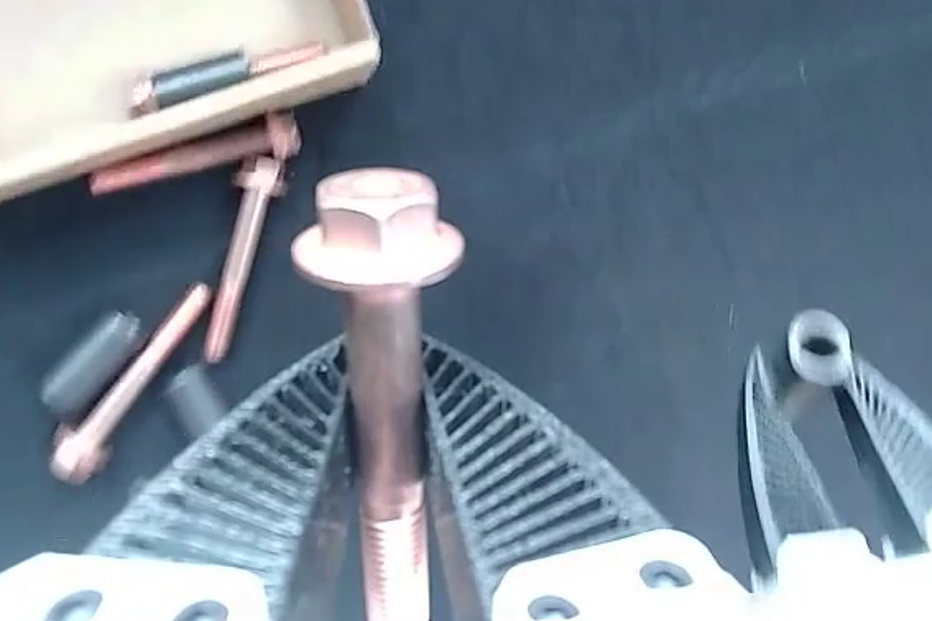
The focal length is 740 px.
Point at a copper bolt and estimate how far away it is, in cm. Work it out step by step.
Pixel: (262, 178)
Edge pixels: (229, 346), (264, 158)
Span in the image = sqrt((264 - 229)**2 + (346 - 158)**2) = 191 px
Real span ~ 7.3 cm
Distance from the camera = focal length * real span / span in the image = 740 * 7.3 / 191 = 28.3 cm
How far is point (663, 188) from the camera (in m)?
0.311
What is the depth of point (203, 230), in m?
0.283
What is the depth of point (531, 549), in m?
0.086
